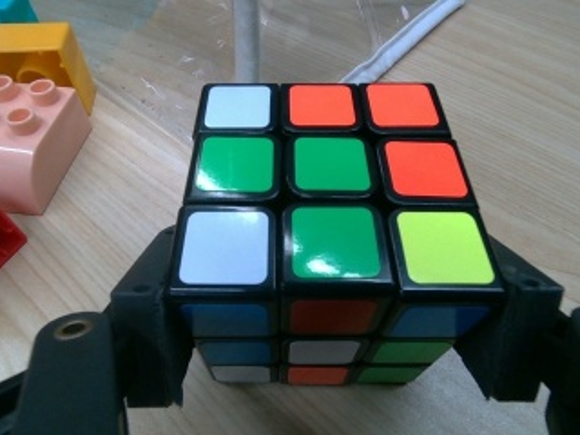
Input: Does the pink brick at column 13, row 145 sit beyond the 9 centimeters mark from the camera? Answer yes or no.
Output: Yes.
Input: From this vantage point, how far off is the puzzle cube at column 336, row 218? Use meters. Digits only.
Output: 0.067
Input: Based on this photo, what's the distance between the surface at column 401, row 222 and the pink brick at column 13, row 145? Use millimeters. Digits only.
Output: 130
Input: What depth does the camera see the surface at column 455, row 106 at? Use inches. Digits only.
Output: 7.3
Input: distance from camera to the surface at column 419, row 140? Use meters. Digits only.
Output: 0.078
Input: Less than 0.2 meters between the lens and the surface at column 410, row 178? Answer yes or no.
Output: Yes.
